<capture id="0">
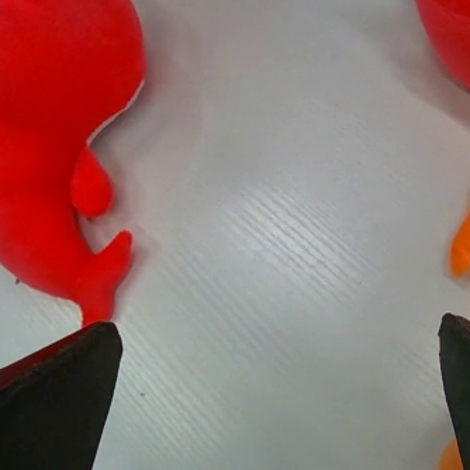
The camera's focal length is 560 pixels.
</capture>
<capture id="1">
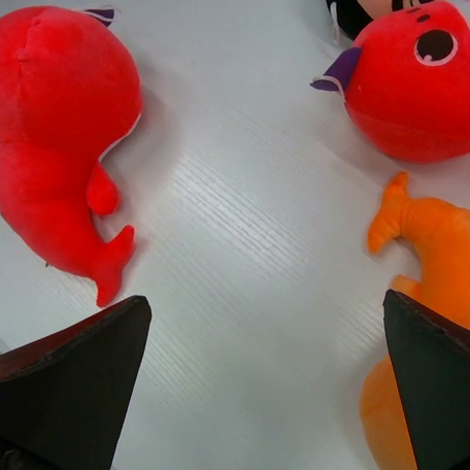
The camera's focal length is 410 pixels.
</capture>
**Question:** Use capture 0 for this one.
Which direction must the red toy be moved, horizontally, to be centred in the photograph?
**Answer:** right

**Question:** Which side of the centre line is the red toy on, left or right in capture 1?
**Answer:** left

